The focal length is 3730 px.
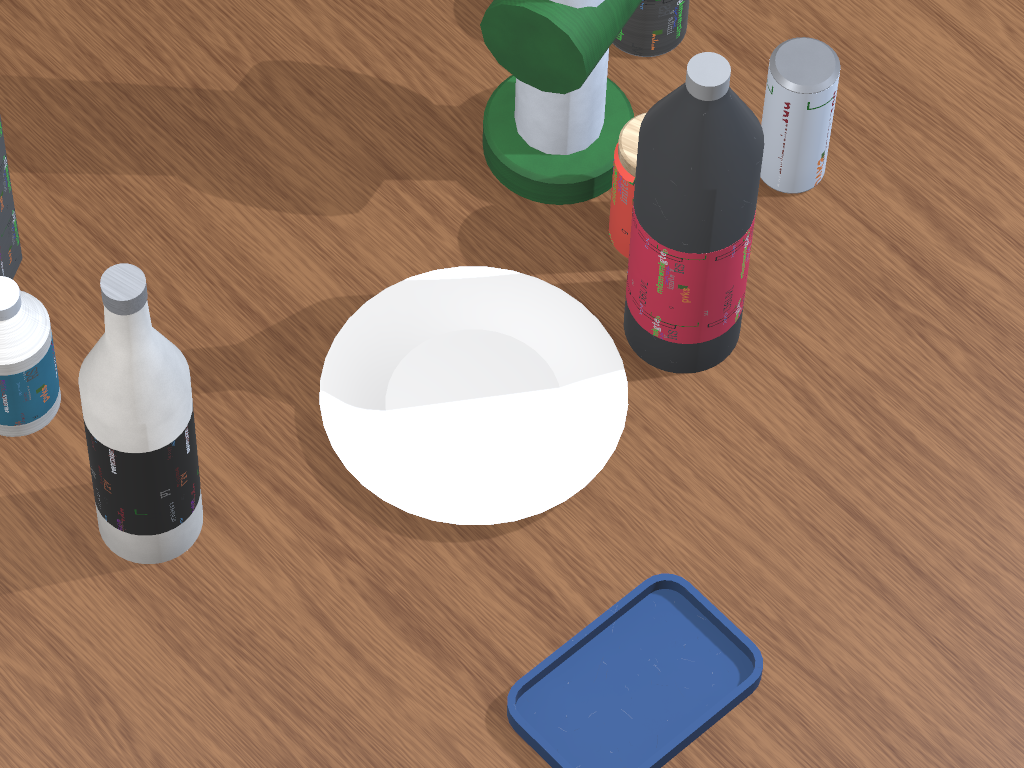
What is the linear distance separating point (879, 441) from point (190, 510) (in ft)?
1.68

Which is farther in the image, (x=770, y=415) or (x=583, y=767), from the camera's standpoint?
(x=770, y=415)

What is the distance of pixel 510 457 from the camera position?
8.957 ft

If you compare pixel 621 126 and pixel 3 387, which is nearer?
pixel 3 387

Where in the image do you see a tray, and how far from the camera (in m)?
[636, 681], 2.631 m

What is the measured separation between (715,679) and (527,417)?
0.835 ft

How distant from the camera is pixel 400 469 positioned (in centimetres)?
271.5

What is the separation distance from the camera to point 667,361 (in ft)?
9.08

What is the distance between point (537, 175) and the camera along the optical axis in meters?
2.83

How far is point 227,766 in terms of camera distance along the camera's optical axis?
8.501 feet

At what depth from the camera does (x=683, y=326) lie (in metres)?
2.73

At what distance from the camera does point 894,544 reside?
2701 mm

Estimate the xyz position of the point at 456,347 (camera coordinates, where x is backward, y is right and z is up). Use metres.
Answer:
(-2.782, -0.041, 0.027)

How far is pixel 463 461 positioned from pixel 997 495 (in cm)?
39.1

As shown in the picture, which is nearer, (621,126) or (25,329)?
(25,329)

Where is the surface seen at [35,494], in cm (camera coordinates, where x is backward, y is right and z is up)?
(-270.9, -34.6, -8.0)

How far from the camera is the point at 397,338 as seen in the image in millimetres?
2780

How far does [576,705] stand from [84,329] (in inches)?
19.01
